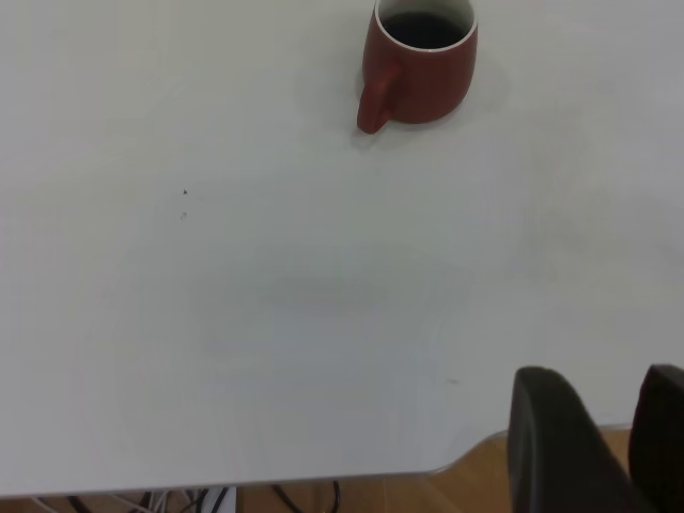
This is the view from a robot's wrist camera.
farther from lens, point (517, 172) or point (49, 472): point (517, 172)
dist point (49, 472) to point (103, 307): 4.8 in
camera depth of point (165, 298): 19.8 in
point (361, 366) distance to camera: 18.9 in
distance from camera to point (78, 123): 22.5 in
